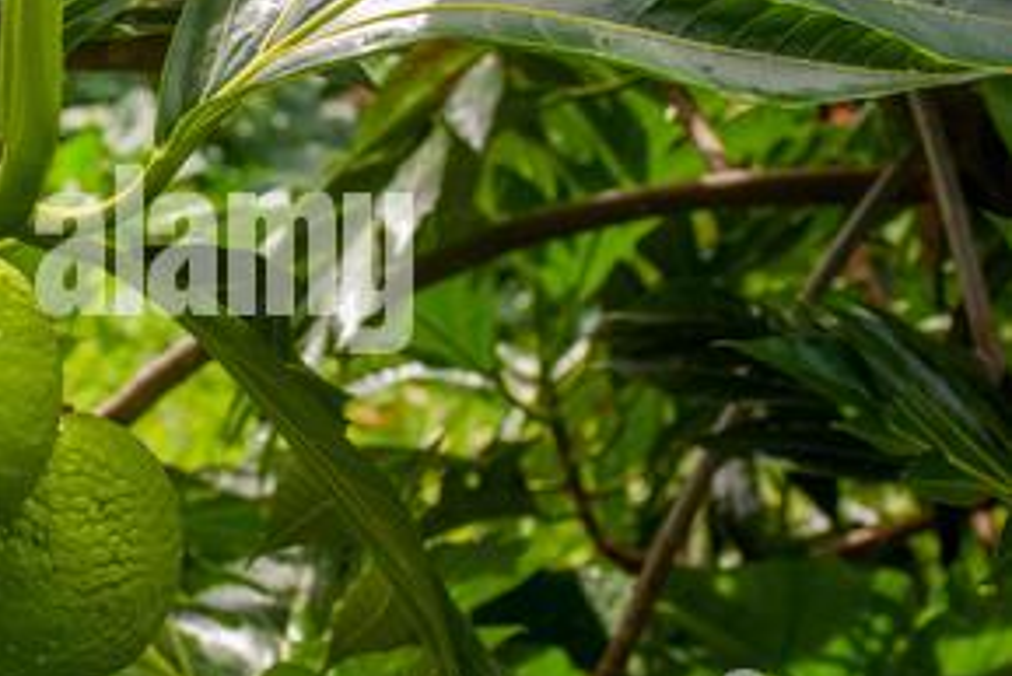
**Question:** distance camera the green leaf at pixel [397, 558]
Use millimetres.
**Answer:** Estimated at 1582 mm.

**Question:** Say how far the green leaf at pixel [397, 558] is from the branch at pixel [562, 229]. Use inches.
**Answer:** Straight line: 22.6 in.

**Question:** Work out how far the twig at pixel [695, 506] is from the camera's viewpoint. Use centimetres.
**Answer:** About 199.5 cm.

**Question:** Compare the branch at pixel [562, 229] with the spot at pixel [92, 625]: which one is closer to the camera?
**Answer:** the spot at pixel [92, 625]

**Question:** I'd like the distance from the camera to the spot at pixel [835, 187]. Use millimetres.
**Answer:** Somewhere near 2119 mm.

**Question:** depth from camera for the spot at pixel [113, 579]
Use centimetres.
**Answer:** Approximately 147.0 cm.

